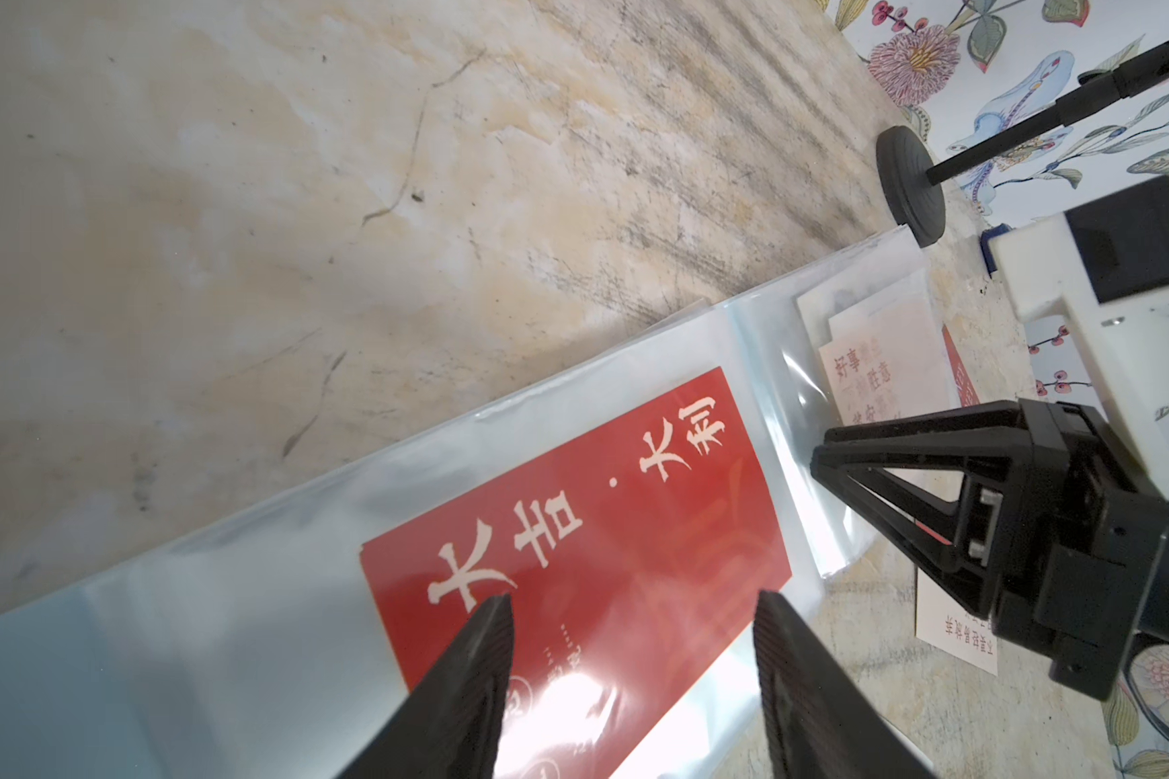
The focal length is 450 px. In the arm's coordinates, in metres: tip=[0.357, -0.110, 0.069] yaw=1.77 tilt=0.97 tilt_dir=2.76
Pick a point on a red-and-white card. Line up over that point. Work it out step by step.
Red-and-white card: at (627, 536)
Going straight down, the gripper lands at: (534, 591)
Gap right in the picture ≈ 0.032 m
Gap up in the picture ≈ 0.013 m
Picture right, in the arm's axes = (cos(yaw), sin(yaw)) = (cos(1.77), sin(1.77)) = (-0.198, 0.980)
Picture up, in the arm's axes = (-sin(yaw), cos(yaw)) = (-0.980, -0.198)
Move = gap right × picture right + gap up × picture up = 0.032 × (-0.198, 0.980) + 0.013 × (-0.980, -0.198) = (-0.019, 0.029) m
Target = tip + move = (0.357, -0.110) + (-0.019, 0.029) = (0.338, -0.081) m
Distance to move = √((-0.019)² + 0.029²) = 0.035 m
Lined up already (within 0.02 m)? 0.035 ≥ 0.02, so no
